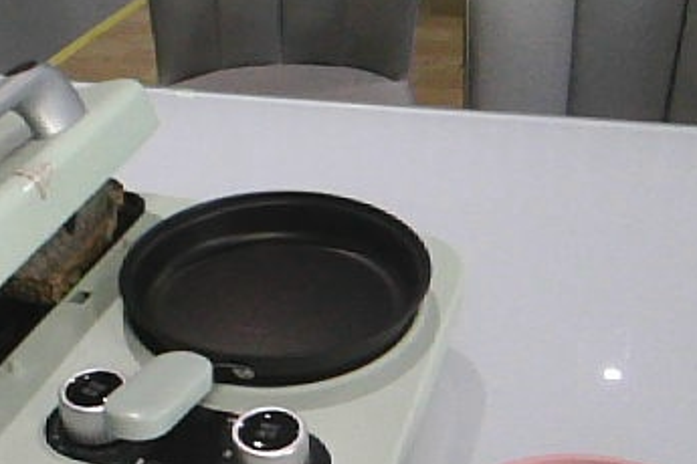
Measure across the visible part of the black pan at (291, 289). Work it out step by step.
Real span ≈ 15.7 cm
Edges: (120, 288), (427, 288)
Span in the image = 427 − 120 = 307 px
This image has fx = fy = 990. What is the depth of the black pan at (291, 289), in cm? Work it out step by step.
Depth = focal length × real span ÷ span in the image = 990 × 15.7 ÷ 307 = 50.6 cm
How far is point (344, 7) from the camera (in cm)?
172.7
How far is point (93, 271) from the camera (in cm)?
56.6
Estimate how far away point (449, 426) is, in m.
0.53
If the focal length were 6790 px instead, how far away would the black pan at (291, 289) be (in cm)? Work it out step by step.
Depth = focal length × real span ÷ span in the image = 6790 × 15.7 ÷ 307 = 347.2 cm
